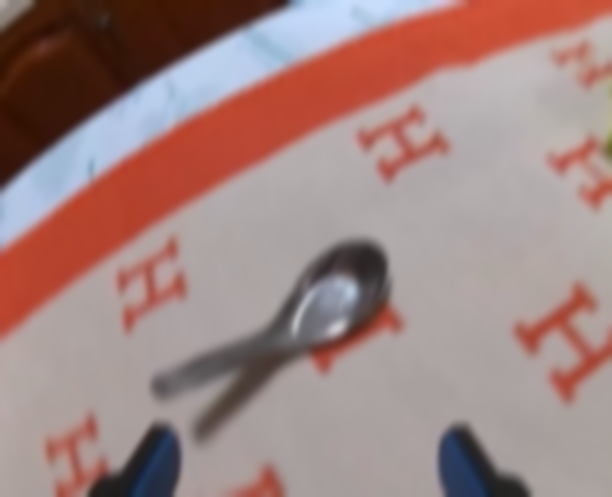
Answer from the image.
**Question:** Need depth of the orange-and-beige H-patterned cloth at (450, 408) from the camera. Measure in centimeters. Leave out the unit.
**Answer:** 18.2

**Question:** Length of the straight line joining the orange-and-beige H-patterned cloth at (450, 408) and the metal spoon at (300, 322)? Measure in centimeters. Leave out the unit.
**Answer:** 8.4

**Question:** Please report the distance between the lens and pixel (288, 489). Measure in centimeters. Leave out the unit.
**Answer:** 18.2

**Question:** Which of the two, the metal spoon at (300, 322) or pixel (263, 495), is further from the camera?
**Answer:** metal spoon at (300, 322)

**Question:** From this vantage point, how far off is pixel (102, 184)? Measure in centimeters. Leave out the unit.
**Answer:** 32.6

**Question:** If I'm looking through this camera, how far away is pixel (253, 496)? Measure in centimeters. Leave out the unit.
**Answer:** 18.3

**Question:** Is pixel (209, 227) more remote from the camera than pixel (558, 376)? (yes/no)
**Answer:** yes

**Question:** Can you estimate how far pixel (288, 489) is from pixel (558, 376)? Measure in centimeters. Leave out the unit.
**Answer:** 13.7

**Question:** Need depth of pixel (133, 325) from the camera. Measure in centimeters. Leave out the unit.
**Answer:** 25.1

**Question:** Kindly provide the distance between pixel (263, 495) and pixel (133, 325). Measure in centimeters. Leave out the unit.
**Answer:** 12.9

